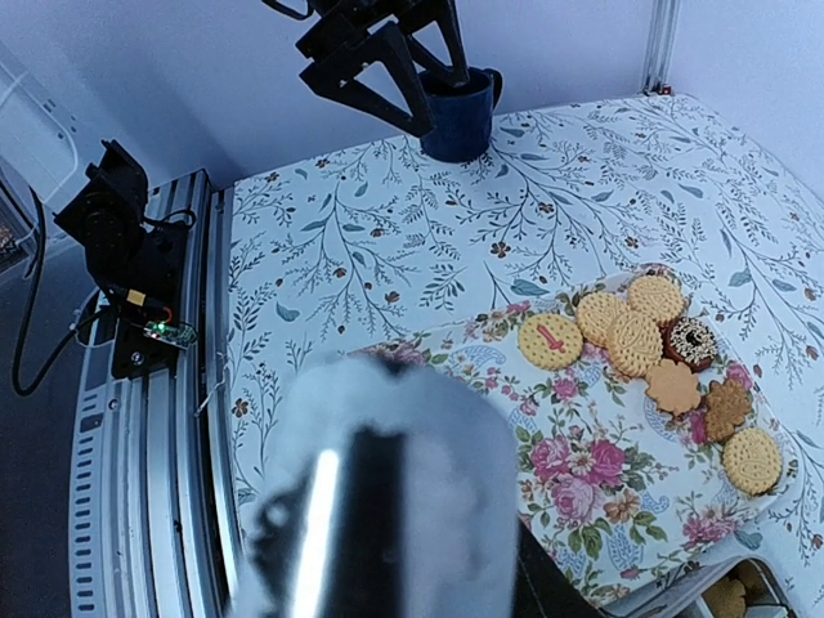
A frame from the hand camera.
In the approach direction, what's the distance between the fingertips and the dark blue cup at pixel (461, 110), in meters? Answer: I'd say 0.392 meters.
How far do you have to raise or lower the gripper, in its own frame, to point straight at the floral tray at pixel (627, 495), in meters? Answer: It's 0.120 meters down.
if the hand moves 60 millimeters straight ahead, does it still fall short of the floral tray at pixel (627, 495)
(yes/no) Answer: yes
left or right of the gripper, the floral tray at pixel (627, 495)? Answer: I'd say right.
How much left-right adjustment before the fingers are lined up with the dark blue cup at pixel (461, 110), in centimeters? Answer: About 4.9 centimeters to the right.
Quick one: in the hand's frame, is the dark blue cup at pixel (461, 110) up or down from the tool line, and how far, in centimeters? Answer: Go 9.1 centimeters up.
